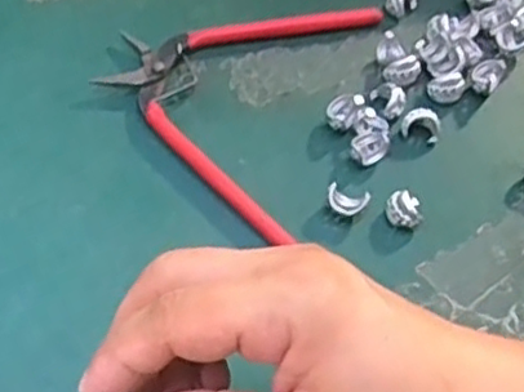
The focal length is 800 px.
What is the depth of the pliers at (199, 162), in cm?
38.6
